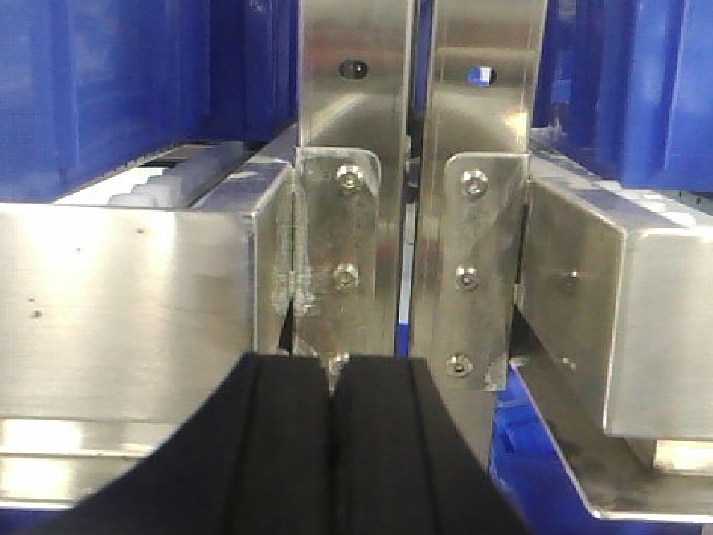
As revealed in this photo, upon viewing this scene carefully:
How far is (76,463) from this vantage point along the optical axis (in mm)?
240

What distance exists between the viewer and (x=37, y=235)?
219mm

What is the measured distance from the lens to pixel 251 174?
309 millimetres

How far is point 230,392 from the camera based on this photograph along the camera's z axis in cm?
10.2

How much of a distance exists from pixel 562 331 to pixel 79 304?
17.9 centimetres

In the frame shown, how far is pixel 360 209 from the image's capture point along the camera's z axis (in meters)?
0.345

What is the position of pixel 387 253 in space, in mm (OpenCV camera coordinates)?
(15, -7, 356)

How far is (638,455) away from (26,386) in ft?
0.725

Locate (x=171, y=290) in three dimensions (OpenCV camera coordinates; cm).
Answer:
(-5.7, 0.7, 22.8)

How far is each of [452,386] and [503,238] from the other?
0.083 meters

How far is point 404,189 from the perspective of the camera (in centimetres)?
34.9

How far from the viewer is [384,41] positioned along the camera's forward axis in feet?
1.079

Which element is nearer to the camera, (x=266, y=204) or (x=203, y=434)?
(x=203, y=434)

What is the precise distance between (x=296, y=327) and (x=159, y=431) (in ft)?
0.439

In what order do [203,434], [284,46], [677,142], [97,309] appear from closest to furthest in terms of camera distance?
[203,434] < [97,309] < [677,142] < [284,46]

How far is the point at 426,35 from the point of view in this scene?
334 mm

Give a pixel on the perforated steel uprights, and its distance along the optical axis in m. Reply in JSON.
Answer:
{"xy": [357, 142], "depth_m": 0.340}

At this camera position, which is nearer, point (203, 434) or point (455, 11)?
point (203, 434)
